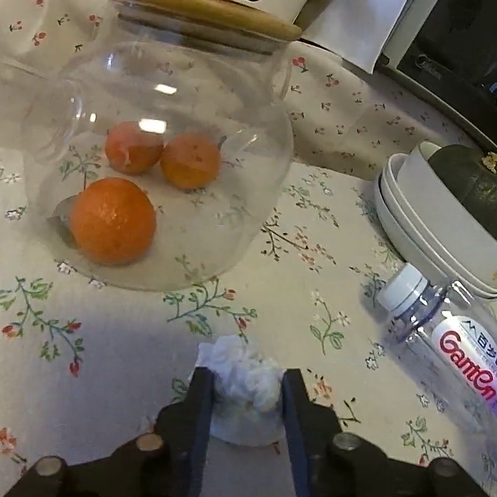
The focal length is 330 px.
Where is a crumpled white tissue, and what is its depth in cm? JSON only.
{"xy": [247, 375], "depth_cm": 11.2}
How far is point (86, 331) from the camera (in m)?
0.121
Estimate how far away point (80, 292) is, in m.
0.129
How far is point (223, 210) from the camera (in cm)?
19.5
